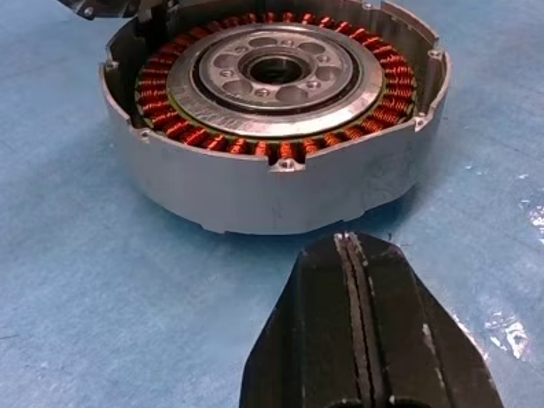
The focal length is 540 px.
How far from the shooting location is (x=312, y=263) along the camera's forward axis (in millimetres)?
85

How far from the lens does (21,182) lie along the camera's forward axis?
159mm

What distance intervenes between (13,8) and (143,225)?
0.157 metres

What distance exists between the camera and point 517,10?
24.1cm

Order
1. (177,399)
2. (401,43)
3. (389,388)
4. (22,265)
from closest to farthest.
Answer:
(389,388), (177,399), (22,265), (401,43)

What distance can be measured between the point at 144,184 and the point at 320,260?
0.211 ft

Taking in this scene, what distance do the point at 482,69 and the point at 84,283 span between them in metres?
0.162

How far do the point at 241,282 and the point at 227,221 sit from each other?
1.6 cm

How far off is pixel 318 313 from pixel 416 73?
0.107 meters

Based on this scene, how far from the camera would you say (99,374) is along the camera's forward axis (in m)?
0.116

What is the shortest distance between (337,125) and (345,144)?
18mm

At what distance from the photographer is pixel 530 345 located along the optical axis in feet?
0.395

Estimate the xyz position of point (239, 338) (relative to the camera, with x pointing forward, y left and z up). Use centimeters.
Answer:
(12.3, 0.7, -3.0)

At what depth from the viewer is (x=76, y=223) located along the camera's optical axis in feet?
0.481

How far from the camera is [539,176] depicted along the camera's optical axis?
160 millimetres

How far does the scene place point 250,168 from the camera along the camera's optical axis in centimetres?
11.5

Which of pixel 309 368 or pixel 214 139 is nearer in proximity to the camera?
pixel 309 368

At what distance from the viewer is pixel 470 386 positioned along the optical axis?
64mm

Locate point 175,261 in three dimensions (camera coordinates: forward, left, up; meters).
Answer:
(0.137, 0.024, -0.014)

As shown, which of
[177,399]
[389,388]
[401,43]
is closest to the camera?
[389,388]

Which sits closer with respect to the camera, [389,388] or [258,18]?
[389,388]

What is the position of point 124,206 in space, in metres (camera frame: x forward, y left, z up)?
(0.151, 0.041, -0.001)

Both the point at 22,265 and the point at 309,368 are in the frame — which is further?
the point at 22,265
